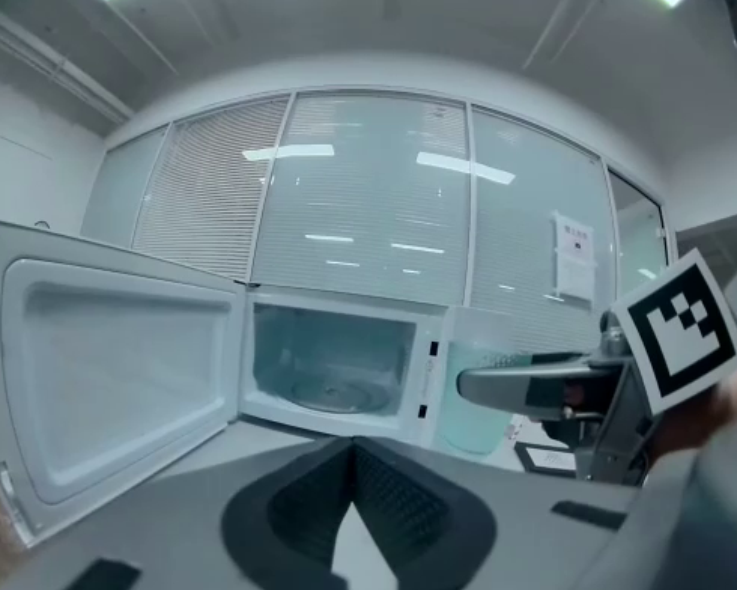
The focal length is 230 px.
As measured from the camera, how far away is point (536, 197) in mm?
1137

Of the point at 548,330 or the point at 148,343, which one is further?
the point at 548,330

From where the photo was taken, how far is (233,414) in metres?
0.32

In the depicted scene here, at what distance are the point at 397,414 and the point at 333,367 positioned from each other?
144 millimetres

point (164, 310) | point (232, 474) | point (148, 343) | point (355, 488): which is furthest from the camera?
point (164, 310)

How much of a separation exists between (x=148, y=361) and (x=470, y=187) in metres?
1.39

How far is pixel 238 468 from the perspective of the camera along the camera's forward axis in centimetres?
6.0

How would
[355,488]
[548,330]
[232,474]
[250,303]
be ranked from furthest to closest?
[548,330] > [250,303] > [355,488] > [232,474]

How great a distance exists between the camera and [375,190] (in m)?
1.13

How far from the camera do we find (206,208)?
1.16m

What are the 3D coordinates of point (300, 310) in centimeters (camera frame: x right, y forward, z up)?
(-12.2, 39.1, -2.7)

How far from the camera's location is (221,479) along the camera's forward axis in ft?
0.17

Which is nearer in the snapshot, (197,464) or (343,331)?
(197,464)

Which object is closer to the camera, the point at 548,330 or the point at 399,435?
the point at 399,435

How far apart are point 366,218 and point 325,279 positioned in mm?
359

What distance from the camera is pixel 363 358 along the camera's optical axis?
0.40 metres

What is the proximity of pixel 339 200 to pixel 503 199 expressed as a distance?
873 mm

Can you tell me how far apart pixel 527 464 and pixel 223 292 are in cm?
57.4

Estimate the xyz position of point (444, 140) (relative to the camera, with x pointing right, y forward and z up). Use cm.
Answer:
(43.6, 117.5, 88.3)

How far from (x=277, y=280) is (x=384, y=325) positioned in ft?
2.83

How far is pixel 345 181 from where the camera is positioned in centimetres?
114.5

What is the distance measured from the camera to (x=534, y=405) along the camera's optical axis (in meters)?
0.11

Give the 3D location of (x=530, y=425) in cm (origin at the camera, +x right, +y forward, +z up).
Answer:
(44.4, 48.2, -33.2)
